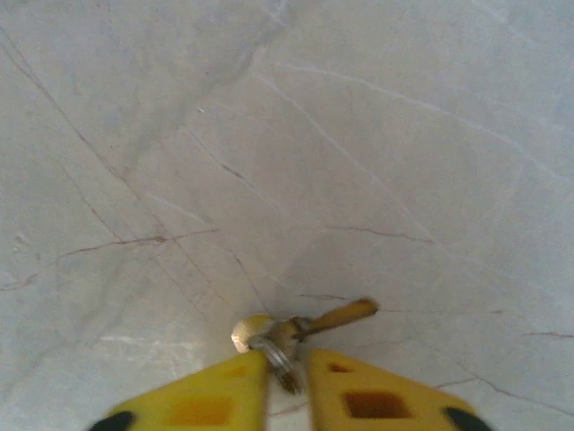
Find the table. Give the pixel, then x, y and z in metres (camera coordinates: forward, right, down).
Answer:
[267, 135], at (0.084, -0.004, -0.017)

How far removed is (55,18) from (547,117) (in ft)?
0.347

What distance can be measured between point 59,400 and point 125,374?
0.068ft

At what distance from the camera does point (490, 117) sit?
8.1 centimetres

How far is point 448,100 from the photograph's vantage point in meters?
0.081

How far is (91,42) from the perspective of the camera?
0.082 m

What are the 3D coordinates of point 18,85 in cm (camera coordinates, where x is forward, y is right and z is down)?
(8.5, -6.0, -2.9)

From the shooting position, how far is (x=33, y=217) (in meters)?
0.090

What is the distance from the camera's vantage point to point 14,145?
3.44 inches

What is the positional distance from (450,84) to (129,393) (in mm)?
106

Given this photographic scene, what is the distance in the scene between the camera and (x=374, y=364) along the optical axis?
0.305ft

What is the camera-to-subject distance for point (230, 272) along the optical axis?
91mm

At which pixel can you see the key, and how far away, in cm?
[334, 317], 9.1 cm

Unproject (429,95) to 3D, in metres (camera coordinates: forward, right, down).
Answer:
(0.081, 0.030, -0.025)

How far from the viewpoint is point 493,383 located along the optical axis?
0.092 metres
